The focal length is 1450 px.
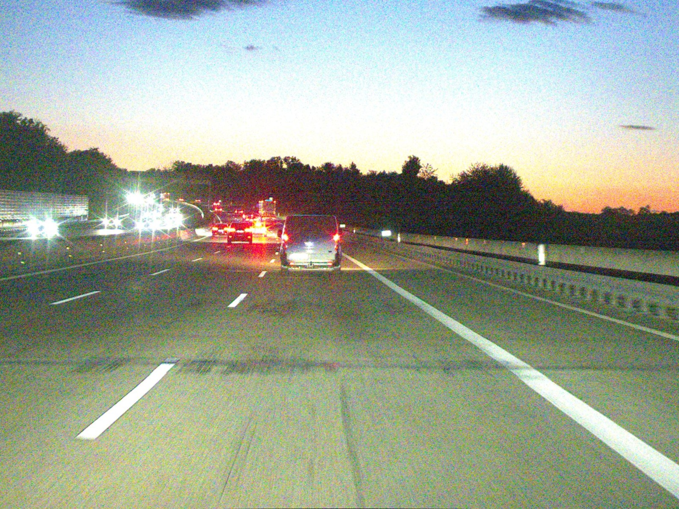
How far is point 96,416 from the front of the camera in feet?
39.1

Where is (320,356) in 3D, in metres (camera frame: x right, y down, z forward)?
(-0.23, 1.23, 17.65)

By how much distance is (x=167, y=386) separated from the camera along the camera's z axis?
14233 millimetres

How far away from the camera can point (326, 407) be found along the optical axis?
41.8ft

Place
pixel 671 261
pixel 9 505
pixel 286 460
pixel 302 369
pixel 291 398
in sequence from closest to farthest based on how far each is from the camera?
pixel 9 505 → pixel 286 460 → pixel 291 398 → pixel 302 369 → pixel 671 261

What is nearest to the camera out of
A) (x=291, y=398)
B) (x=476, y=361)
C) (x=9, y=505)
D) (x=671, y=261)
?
(x=9, y=505)

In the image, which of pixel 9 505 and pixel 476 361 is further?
pixel 476 361

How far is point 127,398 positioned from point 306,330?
365 inches

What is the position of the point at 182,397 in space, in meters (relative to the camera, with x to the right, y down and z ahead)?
(-1.43, 1.30, 13.30)

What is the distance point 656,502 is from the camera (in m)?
8.48

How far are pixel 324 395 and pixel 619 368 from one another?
14.7 ft

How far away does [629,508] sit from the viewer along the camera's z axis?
27.0 feet

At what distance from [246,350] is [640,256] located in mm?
15873

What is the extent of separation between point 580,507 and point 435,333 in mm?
13944

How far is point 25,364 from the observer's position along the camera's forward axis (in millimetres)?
16081

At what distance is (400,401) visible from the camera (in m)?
13.2

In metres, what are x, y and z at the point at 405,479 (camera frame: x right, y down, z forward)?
(0.41, 1.39, 9.05)

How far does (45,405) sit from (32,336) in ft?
24.5

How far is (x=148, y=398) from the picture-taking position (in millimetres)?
13195

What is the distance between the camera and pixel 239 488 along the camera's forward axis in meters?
8.76

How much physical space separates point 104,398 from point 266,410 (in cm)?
164

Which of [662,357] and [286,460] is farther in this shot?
[662,357]

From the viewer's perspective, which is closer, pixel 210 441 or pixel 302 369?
pixel 210 441
